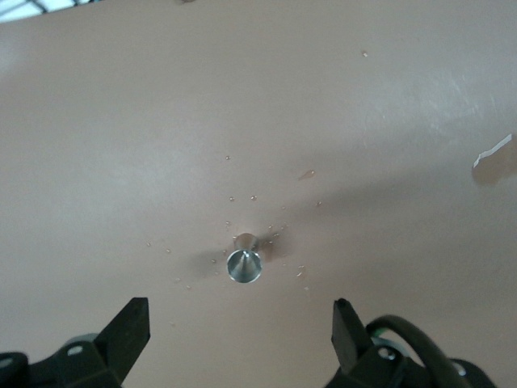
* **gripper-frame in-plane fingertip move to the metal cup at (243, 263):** 1.5 cm left, then 5.5 cm down
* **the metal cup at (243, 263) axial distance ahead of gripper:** 27.1 cm
